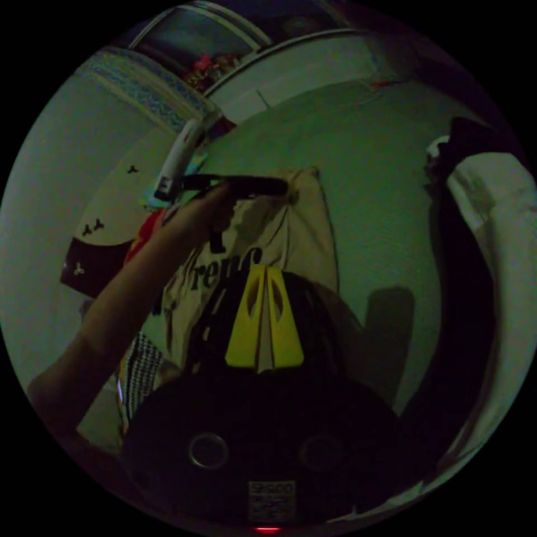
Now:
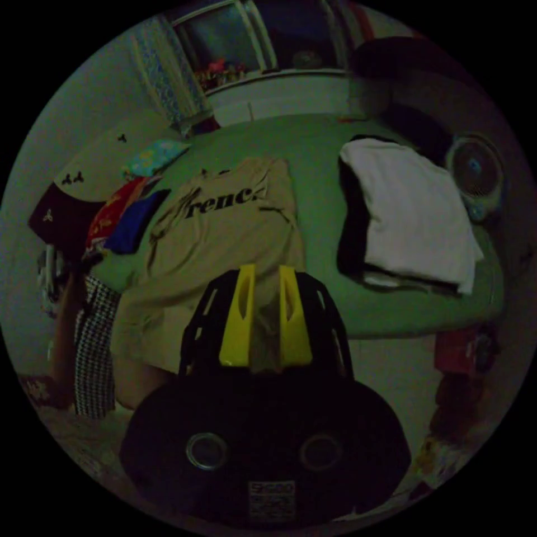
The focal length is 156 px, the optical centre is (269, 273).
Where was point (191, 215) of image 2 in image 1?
[196, 286]
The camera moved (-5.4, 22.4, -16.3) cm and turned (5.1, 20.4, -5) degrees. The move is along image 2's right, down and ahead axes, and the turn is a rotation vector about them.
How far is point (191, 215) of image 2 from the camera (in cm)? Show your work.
In image 1: (196, 286)
Lens distortion: too large to triangulate
Estimated depth ≈ 44.0 cm
